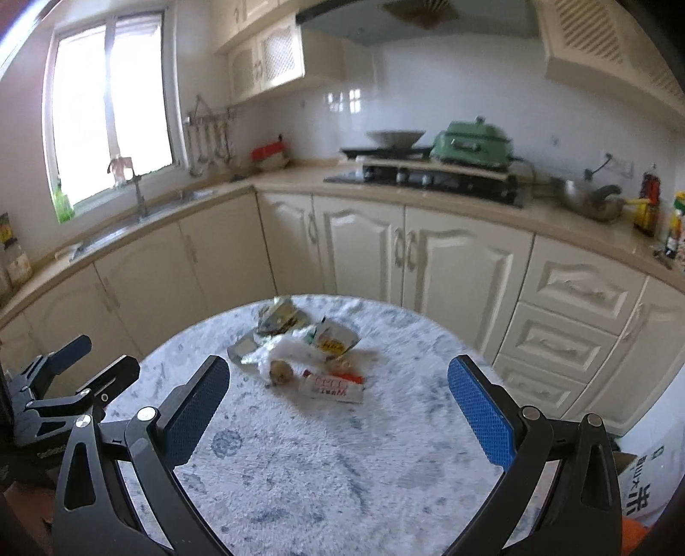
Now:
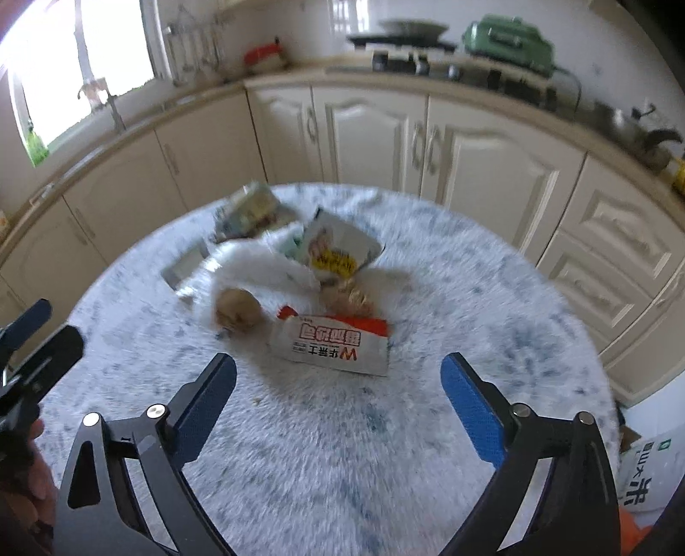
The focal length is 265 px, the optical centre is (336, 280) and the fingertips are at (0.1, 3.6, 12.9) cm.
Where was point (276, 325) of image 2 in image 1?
[302, 380]
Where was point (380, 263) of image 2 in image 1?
[359, 347]
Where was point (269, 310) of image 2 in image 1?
[297, 373]
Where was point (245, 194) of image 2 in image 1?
[275, 302]
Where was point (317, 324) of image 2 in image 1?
[324, 378]
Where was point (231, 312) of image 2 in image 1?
[277, 372]
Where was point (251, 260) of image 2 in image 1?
[289, 345]
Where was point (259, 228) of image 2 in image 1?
[288, 326]
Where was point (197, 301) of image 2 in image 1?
[259, 366]
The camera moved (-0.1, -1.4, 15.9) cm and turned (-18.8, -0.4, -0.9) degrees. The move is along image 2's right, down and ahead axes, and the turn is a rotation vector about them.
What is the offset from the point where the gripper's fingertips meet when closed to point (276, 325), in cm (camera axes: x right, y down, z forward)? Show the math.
In image 1: (302, 380)
Lens distortion: too large to triangulate
Depth ~ 17.6 cm
Right of the camera ~ -4.1 cm
Down from the camera ~ 3.1 cm
From the fingertips = (right, down, depth) - fingertips = (-4.1, 3.1, 17.6) - (0.1, 3.6, 12.9) = (-4.2, -0.5, 4.7) cm
Would closing now pinch that exact spot? no
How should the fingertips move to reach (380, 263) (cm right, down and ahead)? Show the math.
In image 1: (359, 347)
Lens distortion: small
Without the rotation = (359, 347) rotated by (18.8, 0.4, 0.9) degrees = (360, 259)
Parallax in x = 360 - 380 = -20 px
Pixels from centre = 360 - 336 = 24 px
Depth = (focal length * move right - pixels from centre * move ahead) / parallax = (265 * (-0.1) - 24 * 15.9) / (-20) = (-26.5 - 381.6) / (-20) = -408.1 / (-20) = 20.4 cm
Right of the camera = (x - centre x) * depth / focal length = (380 - 336) * 20.4 / 265 = 3.4 cm
Down from the camera = (y - centre y) * depth / focal length = (263 - 280) * 20.4 / 265 = -1.3 cm
From the fingertips = (right, down, depth) - fingertips = (3.4, -1.3, 20.4) - (0.1, 3.6, 12.9) = (3.3, -4.9, 7.5) cm
Would closing now pinch that exact spot? no
